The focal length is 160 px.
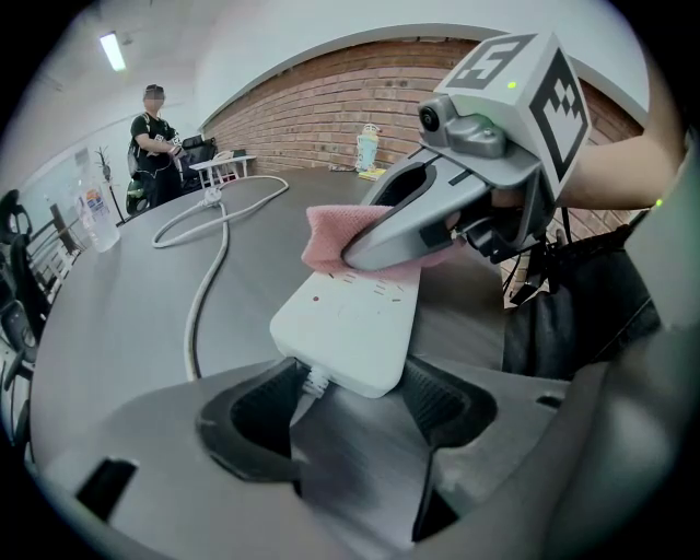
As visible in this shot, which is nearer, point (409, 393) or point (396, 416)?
point (409, 393)

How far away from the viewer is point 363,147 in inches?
23.87

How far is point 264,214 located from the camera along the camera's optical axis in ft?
0.894

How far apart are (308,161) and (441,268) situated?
120.0cm

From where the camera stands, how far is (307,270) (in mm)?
176

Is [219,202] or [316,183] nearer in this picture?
[219,202]

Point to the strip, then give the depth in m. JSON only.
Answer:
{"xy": [352, 318], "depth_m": 0.105}

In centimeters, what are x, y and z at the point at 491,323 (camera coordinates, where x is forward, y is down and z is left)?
(14.6, 5.0, -15.5)

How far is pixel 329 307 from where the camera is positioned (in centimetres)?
10.9

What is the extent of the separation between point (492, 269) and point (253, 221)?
411 mm

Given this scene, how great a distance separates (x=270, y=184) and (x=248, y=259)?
0.387m

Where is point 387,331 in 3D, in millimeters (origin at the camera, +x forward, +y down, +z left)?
(101, 35, -24)

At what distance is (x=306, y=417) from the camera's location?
3.22 inches

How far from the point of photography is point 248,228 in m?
0.234

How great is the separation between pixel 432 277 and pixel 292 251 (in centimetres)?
17.7

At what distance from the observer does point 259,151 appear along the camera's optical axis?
1.281 meters

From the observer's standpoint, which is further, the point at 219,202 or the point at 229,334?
the point at 219,202

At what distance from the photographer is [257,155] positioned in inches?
52.75
